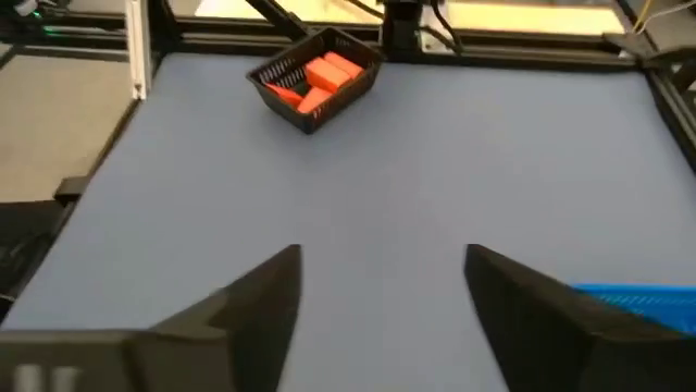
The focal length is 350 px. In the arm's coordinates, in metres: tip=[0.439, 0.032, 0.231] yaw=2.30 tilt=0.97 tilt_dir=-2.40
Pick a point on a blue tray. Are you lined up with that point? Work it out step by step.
Blue tray: at (663, 303)
Spot straight below the gripper: (368, 375)
Offset right in the picture ≈ 0.252 m
Offset up in the picture ≈ 0.050 m
Picture right, in the arm's axes = (cos(yaw), sin(yaw)) = (cos(2.30), sin(2.30)) = (-0.666, 0.746)
Picture up, in the arm's axes = (-sin(yaw), cos(yaw)) = (-0.746, -0.666)
Move = offset right * picture right + offset up * picture up = 0.252 * (-0.666, 0.746) + 0.050 * (-0.746, -0.666) = (-0.205, 0.155) m
Target = tip + move = (0.439, 0.032) + (-0.205, 0.155) = (0.234, 0.187) m
Length of the move = sqrt((-0.205)^2 + 0.155^2) = 0.257 m
Lined up (within 0.02 m)? 0.257 >= 0.02, so no
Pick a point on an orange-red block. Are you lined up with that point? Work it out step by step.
Orange-red block: at (344, 64)
Spot straight below the gripper: (368, 375)
Offset right in the picture ≈ -0.023 m
Offset up in the picture ≈ 0.372 m
Picture right, in the arm's axes = (cos(yaw), sin(yaw)) = (cos(2.30), sin(2.30)) = (-0.666, 0.746)
Picture up, in the arm's axes = (-sin(yaw), cos(yaw)) = (-0.746, -0.666)
Move = offset right * picture right + offset up * picture up = -0.023 * (-0.666, 0.746) + 0.372 * (-0.746, -0.666) = (-0.262, -0.265) m
Target = tip + move = (0.439, 0.032) + (-0.262, -0.265) = (0.177, -0.233) m
Length of the move = sqrt((-0.262)^2 + (-0.265)^2) = 0.373 m
Lined up (within 0.02 m)? 0.373 >= 0.02, so no
